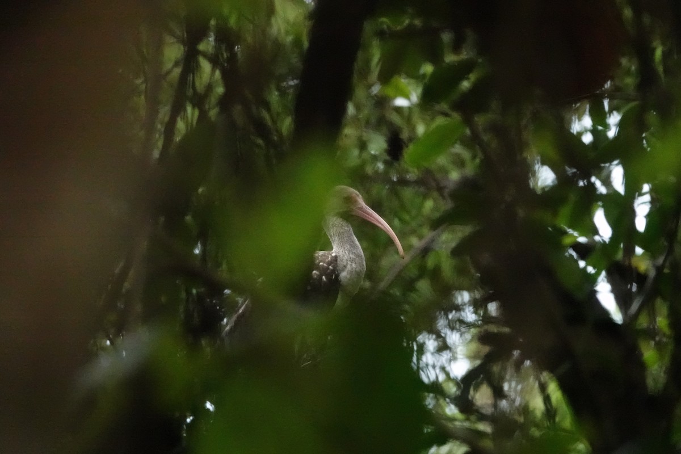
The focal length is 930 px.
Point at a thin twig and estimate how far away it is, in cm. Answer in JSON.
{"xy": [409, 259], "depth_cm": 203.2}
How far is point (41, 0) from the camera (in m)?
1.207
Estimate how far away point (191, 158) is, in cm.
141.0
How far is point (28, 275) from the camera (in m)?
1.167
